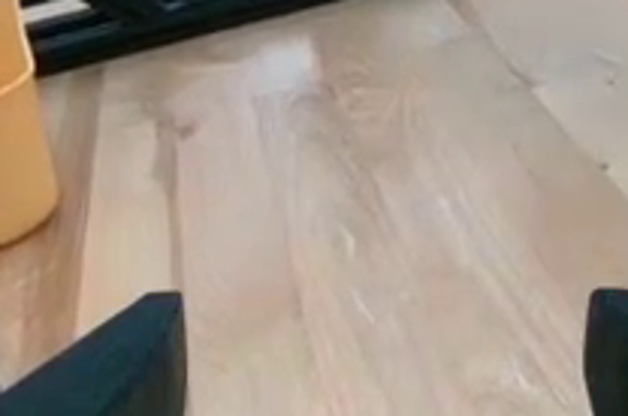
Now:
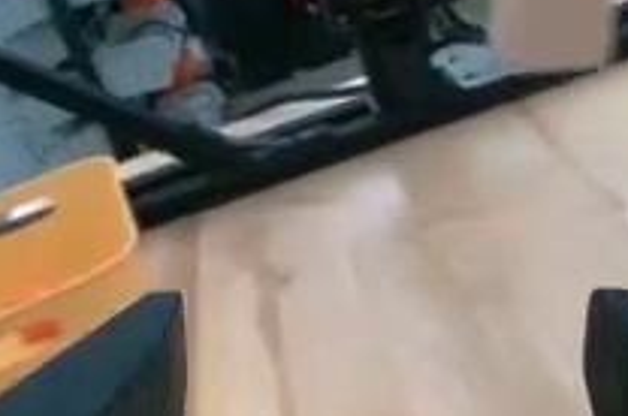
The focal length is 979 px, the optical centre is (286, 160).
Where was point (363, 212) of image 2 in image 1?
[272, 71]
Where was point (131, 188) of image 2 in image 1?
[34, 30]
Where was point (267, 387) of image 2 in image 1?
[159, 232]
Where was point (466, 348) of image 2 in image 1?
[363, 206]
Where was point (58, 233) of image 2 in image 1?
out of view
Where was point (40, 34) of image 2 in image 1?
out of view
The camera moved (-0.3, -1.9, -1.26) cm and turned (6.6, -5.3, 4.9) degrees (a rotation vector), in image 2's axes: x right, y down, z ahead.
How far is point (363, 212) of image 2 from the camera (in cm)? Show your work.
In image 1: (272, 71)
Lens distortion: small
With the camera's turn undone = (272, 71) rotated by (-6.6, 5.3, -4.9) degrees = (360, 182)
Parallax in y = 182 - 212 = -30 px
Pixels from centre = 182 - 160 = 22 px
Depth = (focal length * move down - pixels from centre * move ahead) / parallax = (979 * (-1.9) - 22 * (-1.26)) / (-30) = (-1860.1 - (-27.72)) / (-30) = -1832.38 / (-30) = 61.1 cm
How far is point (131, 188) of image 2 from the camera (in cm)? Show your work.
In image 1: (34, 30)
Lens distortion: small
With the camera's turn undone = (34, 30) rotated by (-6.6, 5.3, -4.9) degrees = (125, 162)
Parallax in y = 162 - 188 = -26 px
Pixels from centre = 162 - 160 = 2 px
Depth = (focal length * move down - pixels from centre * move ahead) / parallax = (979 * (-1.9) - 2 * (-1.26)) / (-26) = (-1860.1 - (-2.52)) / (-26) = -1857.58 / (-26) = 71.4 cm
